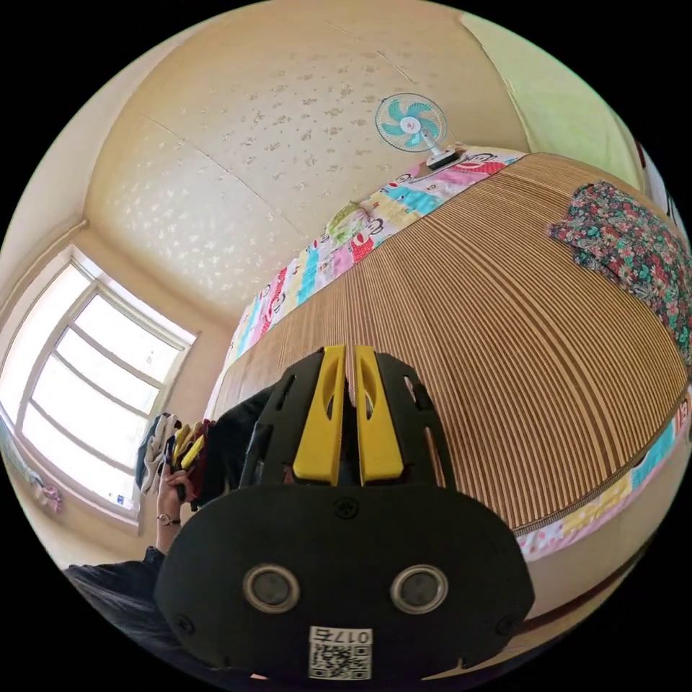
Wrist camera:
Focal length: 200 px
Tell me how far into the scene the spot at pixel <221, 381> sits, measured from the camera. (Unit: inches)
58
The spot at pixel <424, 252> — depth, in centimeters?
60
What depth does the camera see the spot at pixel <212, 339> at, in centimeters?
217
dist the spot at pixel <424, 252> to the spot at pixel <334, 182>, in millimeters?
1266
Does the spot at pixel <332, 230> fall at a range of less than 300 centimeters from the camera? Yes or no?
Yes.
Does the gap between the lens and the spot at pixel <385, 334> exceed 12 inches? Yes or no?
Yes.
